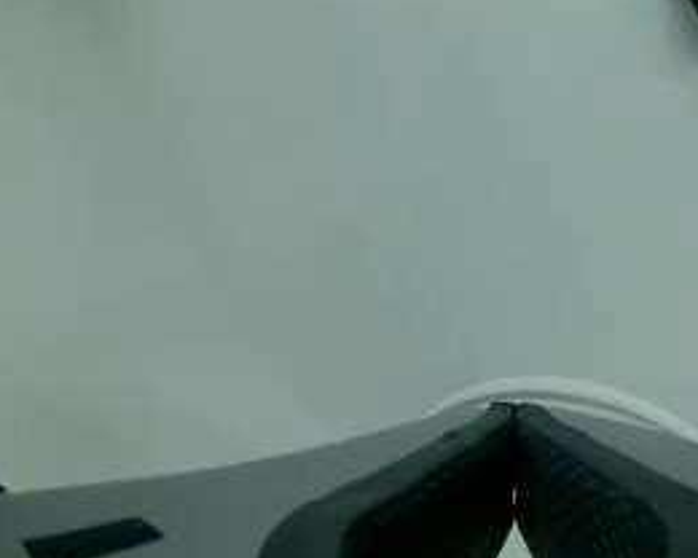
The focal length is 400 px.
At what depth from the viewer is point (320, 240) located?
2.517 feet

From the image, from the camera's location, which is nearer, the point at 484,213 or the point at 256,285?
the point at 484,213

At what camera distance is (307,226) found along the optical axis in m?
0.775

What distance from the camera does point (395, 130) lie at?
602 mm

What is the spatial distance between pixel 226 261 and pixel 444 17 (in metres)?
0.687

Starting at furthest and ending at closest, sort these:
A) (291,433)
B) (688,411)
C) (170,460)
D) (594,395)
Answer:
(170,460) > (291,433) > (688,411) > (594,395)

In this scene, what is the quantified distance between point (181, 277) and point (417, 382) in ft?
2.130

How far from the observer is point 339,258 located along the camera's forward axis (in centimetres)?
75.7

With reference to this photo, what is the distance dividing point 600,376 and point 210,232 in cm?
84.1

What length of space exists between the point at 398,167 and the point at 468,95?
16.0 cm

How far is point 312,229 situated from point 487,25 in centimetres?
46.4

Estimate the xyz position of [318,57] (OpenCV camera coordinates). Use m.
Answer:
(-0.071, -0.361, 0.642)

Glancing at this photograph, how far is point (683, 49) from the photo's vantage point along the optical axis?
0.323 meters

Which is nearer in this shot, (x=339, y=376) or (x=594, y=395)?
(x=594, y=395)

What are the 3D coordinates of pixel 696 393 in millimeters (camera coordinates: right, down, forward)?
(498, 202, 461)

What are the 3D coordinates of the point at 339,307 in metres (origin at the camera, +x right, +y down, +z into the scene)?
(-0.018, 0.053, 0.800)

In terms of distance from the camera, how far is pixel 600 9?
14.45 inches

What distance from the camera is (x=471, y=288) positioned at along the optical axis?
0.623 m

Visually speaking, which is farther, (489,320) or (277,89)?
(277,89)

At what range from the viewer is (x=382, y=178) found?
64.6 cm

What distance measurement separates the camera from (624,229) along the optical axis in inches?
17.72

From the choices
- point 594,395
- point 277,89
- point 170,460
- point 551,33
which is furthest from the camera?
point 170,460

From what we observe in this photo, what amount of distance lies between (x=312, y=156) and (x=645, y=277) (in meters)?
0.576
